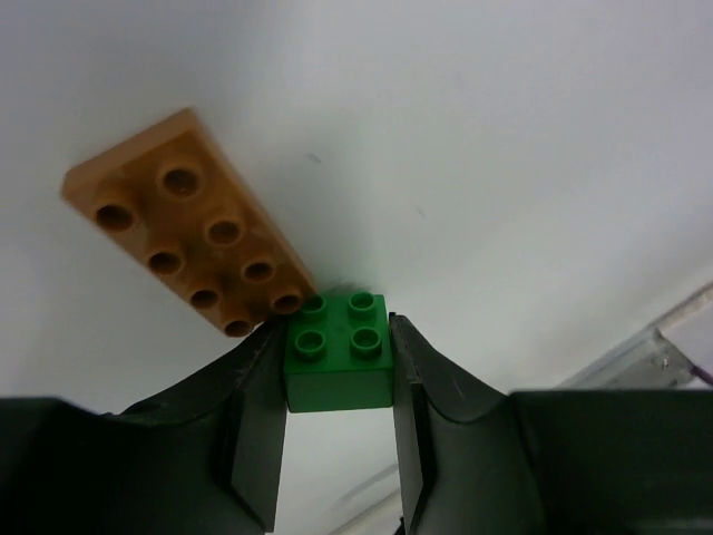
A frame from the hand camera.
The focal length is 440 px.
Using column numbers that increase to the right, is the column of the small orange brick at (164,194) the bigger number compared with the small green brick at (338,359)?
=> No
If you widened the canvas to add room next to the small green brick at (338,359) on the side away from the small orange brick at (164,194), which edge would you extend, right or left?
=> Right
